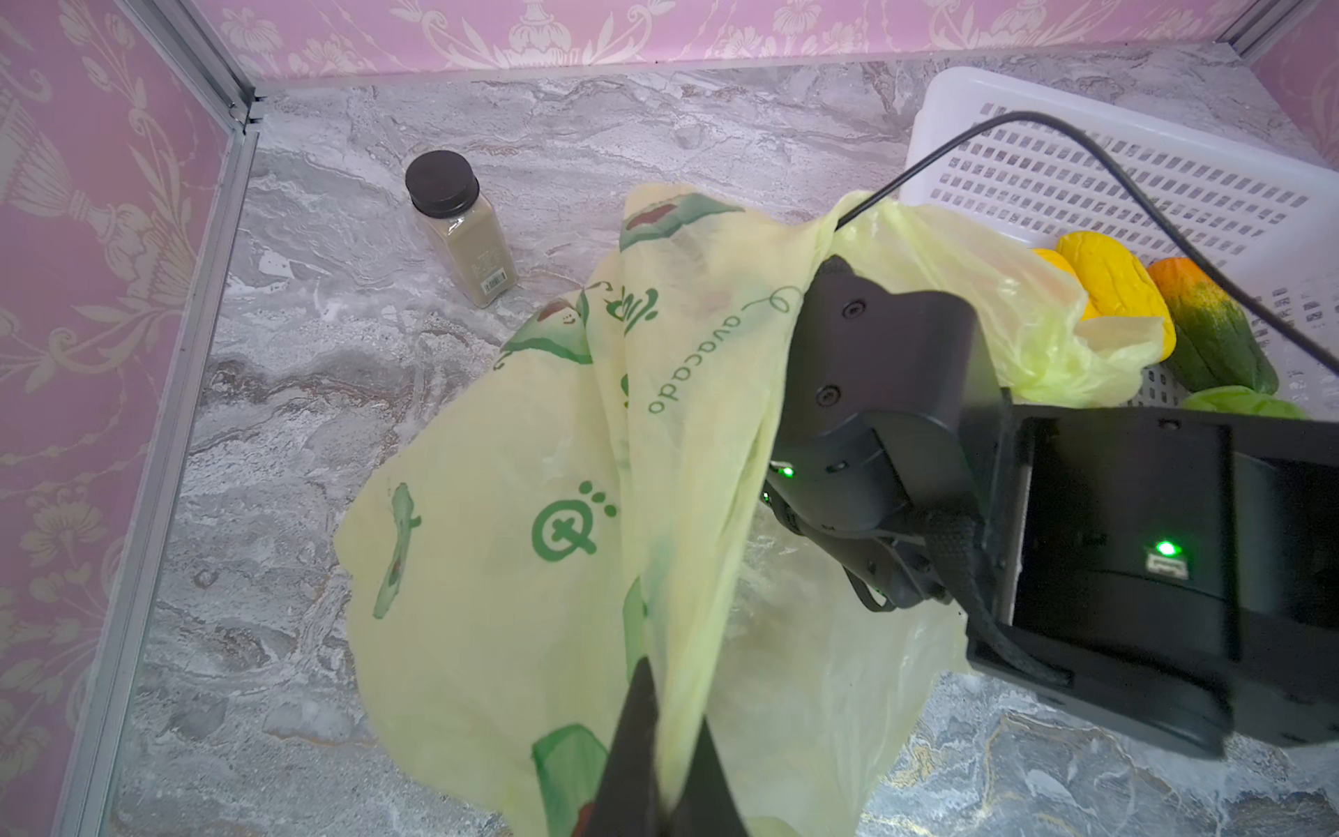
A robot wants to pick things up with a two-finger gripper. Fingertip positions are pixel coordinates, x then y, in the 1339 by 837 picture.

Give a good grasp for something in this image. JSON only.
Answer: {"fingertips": [[404, 232], [504, 195]]}

